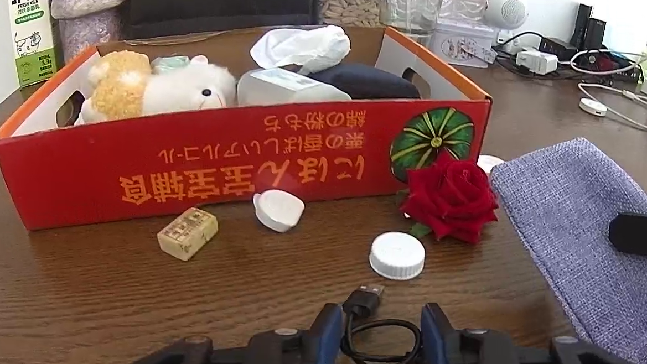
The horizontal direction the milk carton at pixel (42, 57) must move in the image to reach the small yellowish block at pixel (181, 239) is right.
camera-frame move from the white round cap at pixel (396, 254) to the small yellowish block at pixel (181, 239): 119 mm to the left, 8 mm up and 14 mm back
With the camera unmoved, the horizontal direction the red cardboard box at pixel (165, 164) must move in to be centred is right.
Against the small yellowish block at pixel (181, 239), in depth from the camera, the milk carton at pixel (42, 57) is farther.
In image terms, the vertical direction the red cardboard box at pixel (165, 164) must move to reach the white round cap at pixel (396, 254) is down.
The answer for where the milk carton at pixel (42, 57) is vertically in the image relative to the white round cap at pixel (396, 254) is up.
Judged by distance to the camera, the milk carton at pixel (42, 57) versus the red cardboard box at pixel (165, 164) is farther.
